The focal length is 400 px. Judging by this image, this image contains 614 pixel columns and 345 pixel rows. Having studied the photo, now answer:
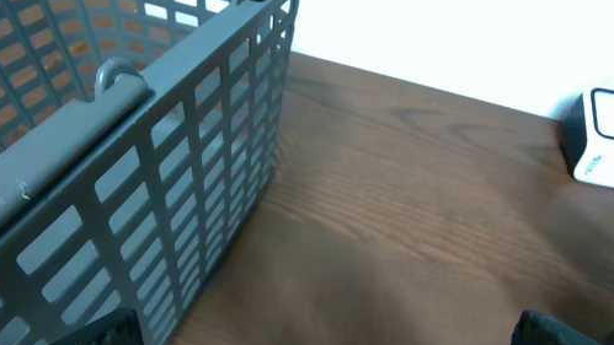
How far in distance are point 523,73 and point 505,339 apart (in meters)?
0.410

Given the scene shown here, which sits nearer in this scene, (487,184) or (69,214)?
(69,214)

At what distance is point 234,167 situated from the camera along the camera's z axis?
1.015 feet

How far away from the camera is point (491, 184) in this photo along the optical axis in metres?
0.507

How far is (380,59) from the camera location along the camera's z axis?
65.8 centimetres

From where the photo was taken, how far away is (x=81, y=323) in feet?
0.591

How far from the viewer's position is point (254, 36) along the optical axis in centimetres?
24.1

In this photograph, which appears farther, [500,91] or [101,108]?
[500,91]

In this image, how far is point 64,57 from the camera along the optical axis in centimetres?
43.9

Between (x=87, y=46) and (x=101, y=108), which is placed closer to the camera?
(x=101, y=108)

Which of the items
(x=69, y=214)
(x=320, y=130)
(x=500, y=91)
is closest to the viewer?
(x=69, y=214)

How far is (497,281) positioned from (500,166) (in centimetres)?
18.6

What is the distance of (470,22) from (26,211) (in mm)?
604

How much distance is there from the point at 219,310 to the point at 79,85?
299mm

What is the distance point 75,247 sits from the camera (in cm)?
15.2

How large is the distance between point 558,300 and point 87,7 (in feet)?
1.883

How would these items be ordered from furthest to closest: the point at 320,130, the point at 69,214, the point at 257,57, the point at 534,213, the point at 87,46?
1. the point at 320,130
2. the point at 534,213
3. the point at 87,46
4. the point at 257,57
5. the point at 69,214

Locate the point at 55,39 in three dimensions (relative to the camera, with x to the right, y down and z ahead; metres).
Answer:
(-0.258, -0.136, 0.426)

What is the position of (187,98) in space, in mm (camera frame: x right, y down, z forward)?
(-57, -35, 195)

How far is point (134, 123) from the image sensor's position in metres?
0.140

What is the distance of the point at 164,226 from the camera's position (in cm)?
22.6

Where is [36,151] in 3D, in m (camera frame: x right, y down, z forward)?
(-0.074, -0.006, 0.113)

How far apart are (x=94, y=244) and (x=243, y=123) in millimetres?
138
